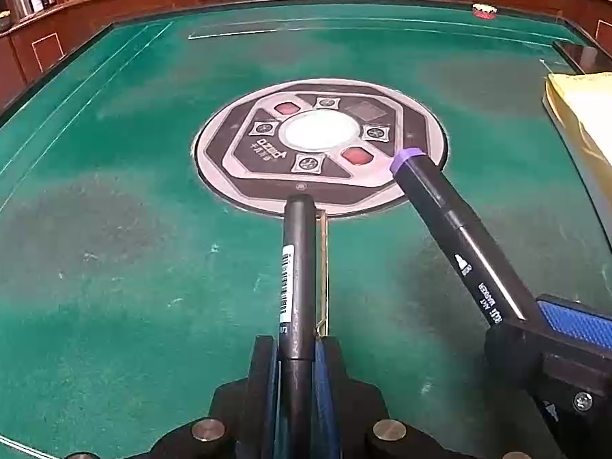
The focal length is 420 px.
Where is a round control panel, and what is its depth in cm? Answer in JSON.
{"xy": [323, 150], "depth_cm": 30.0}
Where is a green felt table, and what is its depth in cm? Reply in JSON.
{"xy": [94, 259], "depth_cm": 24.4}
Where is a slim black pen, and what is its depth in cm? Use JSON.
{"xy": [299, 273], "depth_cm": 13.0}
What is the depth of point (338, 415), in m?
0.09
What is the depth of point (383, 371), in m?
0.18
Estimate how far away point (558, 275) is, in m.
0.20
